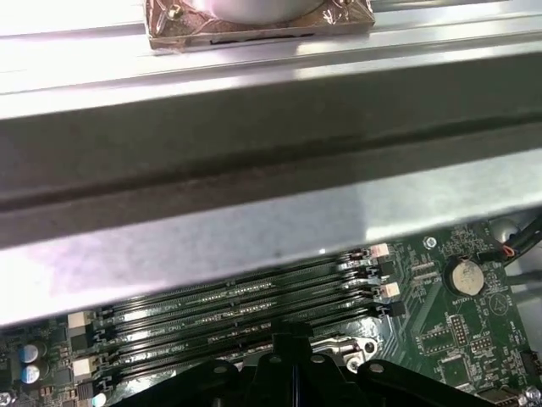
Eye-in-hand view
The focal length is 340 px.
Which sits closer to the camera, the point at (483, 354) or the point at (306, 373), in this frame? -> point at (306, 373)
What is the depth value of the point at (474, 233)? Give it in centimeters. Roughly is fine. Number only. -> 20
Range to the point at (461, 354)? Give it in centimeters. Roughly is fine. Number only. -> 19
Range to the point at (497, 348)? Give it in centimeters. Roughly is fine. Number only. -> 19
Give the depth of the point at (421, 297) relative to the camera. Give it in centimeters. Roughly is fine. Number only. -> 19
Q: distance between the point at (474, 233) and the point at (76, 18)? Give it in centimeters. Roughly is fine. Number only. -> 29
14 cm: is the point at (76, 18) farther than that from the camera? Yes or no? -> Yes.
